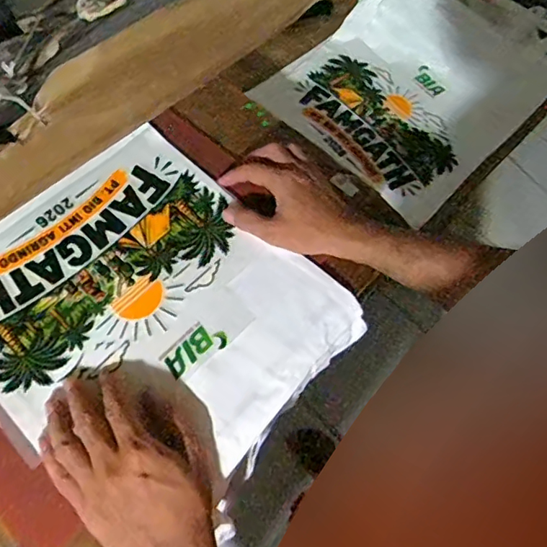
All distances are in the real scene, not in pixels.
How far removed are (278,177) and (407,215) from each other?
30.5 cm

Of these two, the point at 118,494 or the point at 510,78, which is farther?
the point at 510,78

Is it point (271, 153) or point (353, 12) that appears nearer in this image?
point (271, 153)

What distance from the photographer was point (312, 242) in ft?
1.669

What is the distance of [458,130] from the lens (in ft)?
2.731

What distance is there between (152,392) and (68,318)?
110 millimetres

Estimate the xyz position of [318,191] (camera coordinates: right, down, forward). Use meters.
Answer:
(0.043, -0.081, 0.505)

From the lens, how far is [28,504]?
1.460ft

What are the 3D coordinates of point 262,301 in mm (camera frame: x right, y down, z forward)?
(-11, 25, 516)

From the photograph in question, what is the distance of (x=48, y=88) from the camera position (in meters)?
0.222

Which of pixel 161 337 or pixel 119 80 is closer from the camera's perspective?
pixel 119 80

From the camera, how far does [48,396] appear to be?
0.460 metres

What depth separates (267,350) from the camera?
1.658ft

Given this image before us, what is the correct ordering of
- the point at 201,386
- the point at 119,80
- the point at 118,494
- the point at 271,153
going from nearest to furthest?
the point at 119,80, the point at 118,494, the point at 201,386, the point at 271,153

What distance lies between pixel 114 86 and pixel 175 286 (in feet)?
0.966

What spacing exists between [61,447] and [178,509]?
0.105 m

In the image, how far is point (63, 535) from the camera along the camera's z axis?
0.443 meters

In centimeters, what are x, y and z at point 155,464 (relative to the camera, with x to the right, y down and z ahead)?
(-9.0, 14.1, 41.0)

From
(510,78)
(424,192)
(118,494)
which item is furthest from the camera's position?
(510,78)

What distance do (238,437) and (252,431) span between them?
0.013m

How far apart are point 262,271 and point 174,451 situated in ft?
0.610

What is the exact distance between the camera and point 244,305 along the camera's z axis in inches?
20.26

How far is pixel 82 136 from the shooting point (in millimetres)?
247
